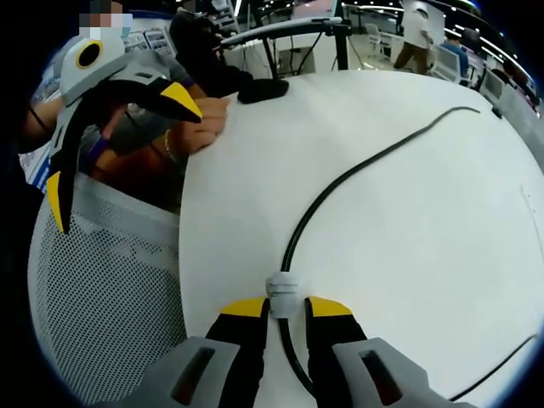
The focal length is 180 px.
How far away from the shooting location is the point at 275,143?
21.4cm

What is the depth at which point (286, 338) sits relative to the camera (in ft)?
0.350

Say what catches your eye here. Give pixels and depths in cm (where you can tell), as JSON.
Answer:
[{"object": "worktop", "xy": [407, 212], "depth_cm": 13.8}, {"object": "limp black cable", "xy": [332, 186]}, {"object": "small white cable gland", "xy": [282, 293]}]

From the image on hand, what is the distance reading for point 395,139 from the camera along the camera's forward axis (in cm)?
18.5

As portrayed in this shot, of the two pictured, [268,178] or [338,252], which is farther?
[268,178]

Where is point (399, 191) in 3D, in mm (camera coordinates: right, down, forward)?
(119, -19, 150)

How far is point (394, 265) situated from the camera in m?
0.120

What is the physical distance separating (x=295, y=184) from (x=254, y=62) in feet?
4.904

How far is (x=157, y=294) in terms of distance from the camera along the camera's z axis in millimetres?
146

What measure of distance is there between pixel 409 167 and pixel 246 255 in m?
0.196

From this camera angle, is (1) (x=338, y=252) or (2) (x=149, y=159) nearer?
(1) (x=338, y=252)

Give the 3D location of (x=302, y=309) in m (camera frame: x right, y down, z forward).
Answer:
(0.017, 0.074, 0.120)

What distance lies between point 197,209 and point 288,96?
25.1 centimetres

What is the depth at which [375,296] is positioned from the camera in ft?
0.369

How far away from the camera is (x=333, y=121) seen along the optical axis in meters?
0.220

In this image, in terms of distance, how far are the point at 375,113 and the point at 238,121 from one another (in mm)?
220

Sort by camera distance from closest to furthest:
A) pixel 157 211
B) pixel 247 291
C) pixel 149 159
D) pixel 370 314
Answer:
pixel 370 314 → pixel 247 291 → pixel 157 211 → pixel 149 159

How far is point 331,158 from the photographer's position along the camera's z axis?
0.608 ft
